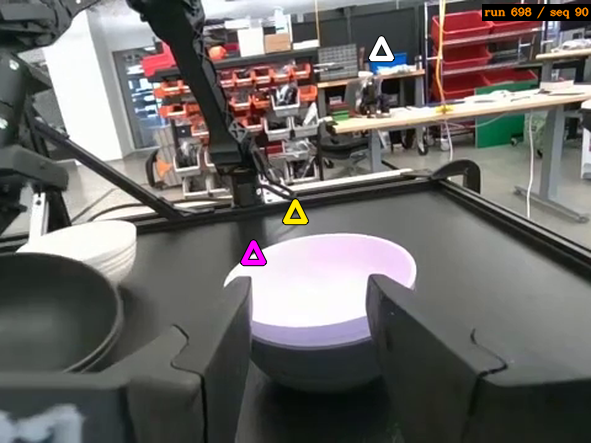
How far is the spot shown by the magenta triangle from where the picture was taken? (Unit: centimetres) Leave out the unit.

60.6

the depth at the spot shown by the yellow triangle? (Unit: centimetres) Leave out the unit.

76.2

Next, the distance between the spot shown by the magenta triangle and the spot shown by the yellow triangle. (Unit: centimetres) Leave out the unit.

18.2

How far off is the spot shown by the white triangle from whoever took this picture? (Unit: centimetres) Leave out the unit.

388.7

